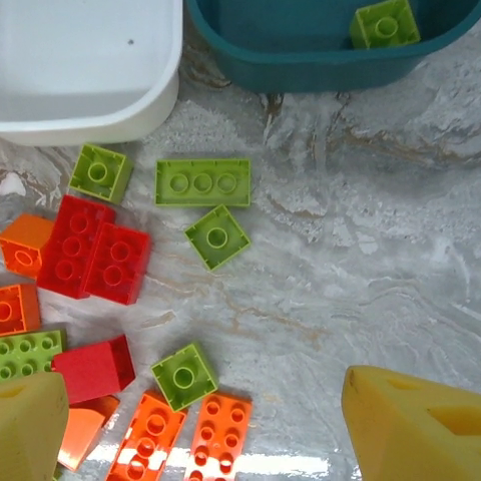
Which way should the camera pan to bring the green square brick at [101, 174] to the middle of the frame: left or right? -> left
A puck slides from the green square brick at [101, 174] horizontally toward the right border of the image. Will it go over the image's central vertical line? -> yes
